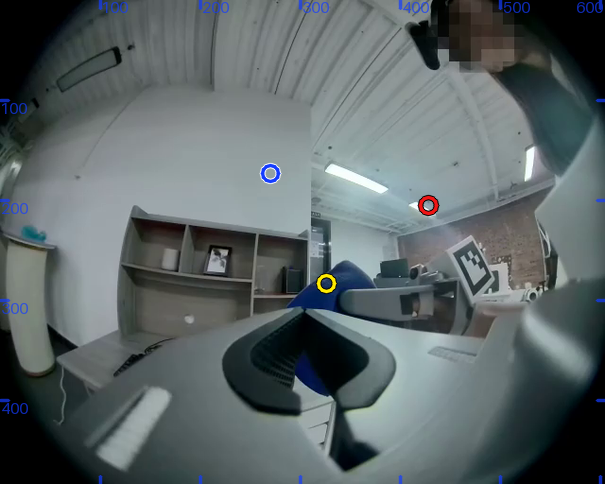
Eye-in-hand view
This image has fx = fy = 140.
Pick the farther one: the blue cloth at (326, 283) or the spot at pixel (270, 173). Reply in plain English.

The more distant is the spot at pixel (270, 173).

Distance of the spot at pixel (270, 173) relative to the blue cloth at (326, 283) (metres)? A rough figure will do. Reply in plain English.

Looks like 0.9 m.

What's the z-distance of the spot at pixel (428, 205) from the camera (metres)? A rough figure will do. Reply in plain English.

About 3.2 m from the camera.

